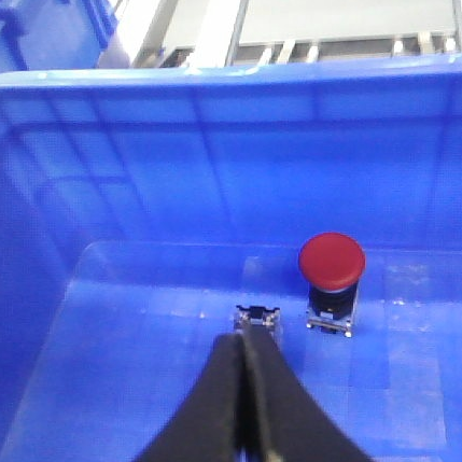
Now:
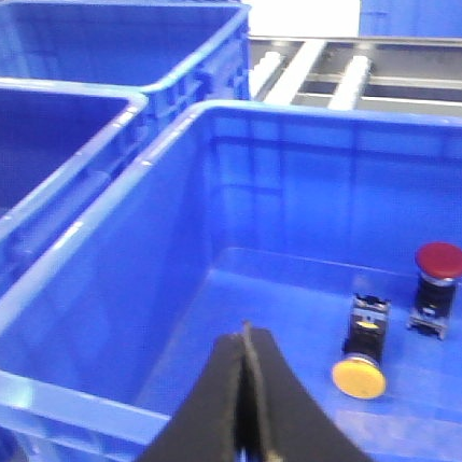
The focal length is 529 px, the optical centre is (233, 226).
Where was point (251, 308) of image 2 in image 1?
[121, 330]
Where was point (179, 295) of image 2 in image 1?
[19, 343]
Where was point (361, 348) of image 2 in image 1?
hidden
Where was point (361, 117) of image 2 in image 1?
[196, 82]
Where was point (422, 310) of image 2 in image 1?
[319, 313]
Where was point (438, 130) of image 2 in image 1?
[303, 87]
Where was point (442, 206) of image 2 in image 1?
[330, 174]
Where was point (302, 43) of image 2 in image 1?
out of view
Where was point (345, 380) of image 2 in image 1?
hidden
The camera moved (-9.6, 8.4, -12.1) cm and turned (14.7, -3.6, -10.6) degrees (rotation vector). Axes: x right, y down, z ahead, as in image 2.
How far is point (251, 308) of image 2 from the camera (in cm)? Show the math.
Same point in image 1: (121, 330)
Lens distortion: small
Corrected for the turn = (121, 330) rotated by (-14.7, 3.6, 10.6) degrees = (116, 457)
Shift in y = 457 - 308 = 149 px
Pixels from centre = 457 - 226 = 231 px
Depth = (focal length × move down - pixels from centre × move ahead) / shift = (529 × 8.4 - 231 × (-12.1)) / 149 = (4443.6 - (-2795.1)) / 149 = 7238.7 / 149 = 48.6 cm
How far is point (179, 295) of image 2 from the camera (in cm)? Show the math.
Same point in image 1: (19, 343)
Lens distortion: small
Corrected for the turn = (19, 343) rotated by (-14.7, 3.6, 10.6) degrees = (9, 449)
Shift in x = 9 - 179 = -170 px
Pixels from centre = 9 - 233 = -224 px
Depth = (focal length × move right - pixels from centre × move ahead) / shift = (529 × (-9.6) - (-224) × (-12.1)) / (-170) = (-5078.4 - 2710.4) / (-170) = -7788.8 / (-170) = 45.8 cm
